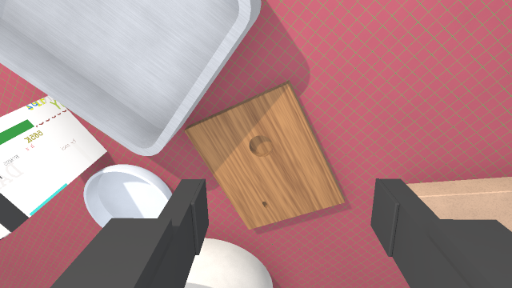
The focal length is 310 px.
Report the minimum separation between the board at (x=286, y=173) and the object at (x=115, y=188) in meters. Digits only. 0.060
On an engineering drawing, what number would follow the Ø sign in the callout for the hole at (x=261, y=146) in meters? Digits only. 0.025
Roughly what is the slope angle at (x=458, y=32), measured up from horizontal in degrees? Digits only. 0
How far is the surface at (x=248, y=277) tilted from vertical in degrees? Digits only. 7
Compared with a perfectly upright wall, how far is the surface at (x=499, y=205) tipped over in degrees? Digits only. 90
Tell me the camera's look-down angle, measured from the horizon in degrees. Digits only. 60
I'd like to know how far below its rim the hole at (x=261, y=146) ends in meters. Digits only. 0.008
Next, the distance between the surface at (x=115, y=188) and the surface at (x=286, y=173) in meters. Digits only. 0.212
